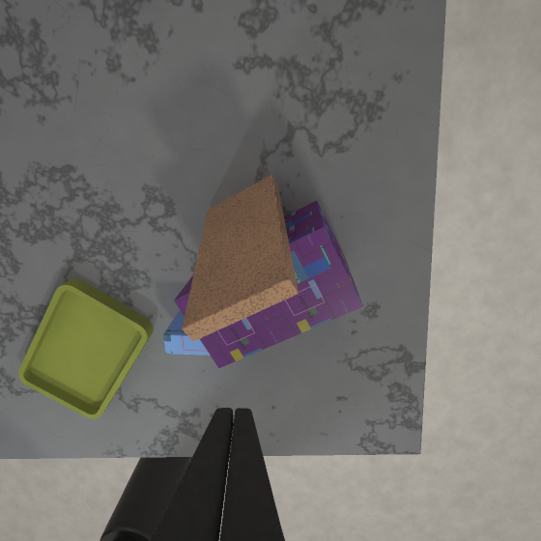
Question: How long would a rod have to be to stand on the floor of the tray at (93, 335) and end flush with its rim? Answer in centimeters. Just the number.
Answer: 1.2

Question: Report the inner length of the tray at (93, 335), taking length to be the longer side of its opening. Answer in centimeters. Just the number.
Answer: 14.1

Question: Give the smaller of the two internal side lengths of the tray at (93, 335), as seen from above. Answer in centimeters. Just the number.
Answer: 9.6

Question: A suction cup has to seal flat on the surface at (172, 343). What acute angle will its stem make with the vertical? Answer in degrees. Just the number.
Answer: 0

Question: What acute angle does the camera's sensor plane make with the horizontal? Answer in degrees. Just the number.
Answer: 21

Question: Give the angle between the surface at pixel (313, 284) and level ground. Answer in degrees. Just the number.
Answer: 0

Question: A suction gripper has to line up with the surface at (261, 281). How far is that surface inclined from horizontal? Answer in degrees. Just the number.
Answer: 75

